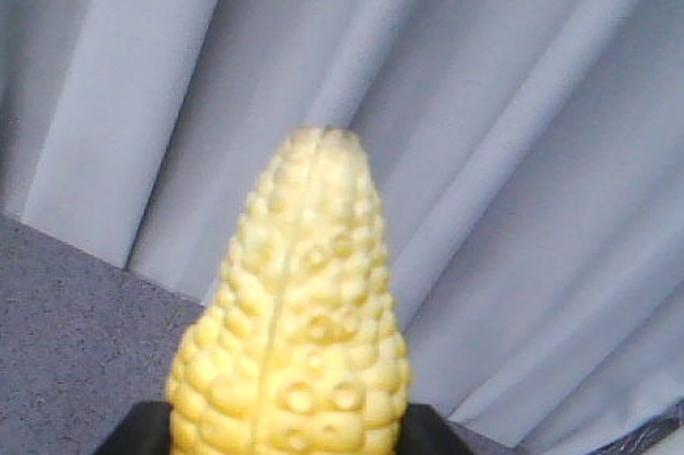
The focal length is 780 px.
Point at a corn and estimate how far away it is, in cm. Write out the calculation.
Location: (288, 386)
Edges: (167, 397), (404, 403)
Size in pixels = sqrt((404 - 167)^2 + (403 - 397)^2) = 237 px
Real size: about 3.4 cm
Distance = focal length * real size / size in pixels = 780 * 3.4 / 237 = 11.2 cm
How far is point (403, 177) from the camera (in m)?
0.593
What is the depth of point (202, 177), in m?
0.641
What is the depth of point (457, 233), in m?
0.624
